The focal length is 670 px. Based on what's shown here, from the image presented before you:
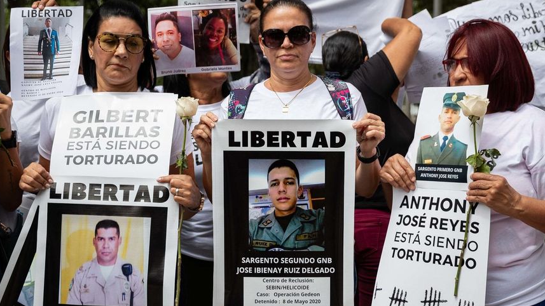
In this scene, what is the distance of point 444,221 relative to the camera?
9.12 feet

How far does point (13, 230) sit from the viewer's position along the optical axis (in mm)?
3353

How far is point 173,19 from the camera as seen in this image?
12.7 feet

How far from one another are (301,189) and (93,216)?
920mm

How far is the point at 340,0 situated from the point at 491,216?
103 inches

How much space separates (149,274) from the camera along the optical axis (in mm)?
2891

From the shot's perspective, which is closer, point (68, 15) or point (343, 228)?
point (343, 228)

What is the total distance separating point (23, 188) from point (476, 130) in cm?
196

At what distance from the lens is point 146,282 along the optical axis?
114 inches

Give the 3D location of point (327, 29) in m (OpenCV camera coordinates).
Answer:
(0.41, -0.92, 4.92)

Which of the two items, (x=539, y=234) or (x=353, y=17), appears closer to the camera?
(x=539, y=234)

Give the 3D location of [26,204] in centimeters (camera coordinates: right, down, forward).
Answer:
(-127, 26, 345)

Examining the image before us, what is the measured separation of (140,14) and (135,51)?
0.21 meters

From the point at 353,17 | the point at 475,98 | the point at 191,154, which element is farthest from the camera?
the point at 353,17

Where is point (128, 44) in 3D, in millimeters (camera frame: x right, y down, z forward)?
(-678, -510, 3126)

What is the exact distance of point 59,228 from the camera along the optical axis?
295 cm

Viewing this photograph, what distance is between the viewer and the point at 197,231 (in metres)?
3.44

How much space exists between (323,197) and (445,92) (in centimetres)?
69

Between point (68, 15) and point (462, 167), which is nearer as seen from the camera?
point (462, 167)

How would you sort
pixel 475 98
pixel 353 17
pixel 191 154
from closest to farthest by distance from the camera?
pixel 475 98
pixel 191 154
pixel 353 17

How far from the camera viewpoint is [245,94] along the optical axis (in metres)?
3.13

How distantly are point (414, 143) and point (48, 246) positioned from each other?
1660mm

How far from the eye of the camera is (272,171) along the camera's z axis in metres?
2.88
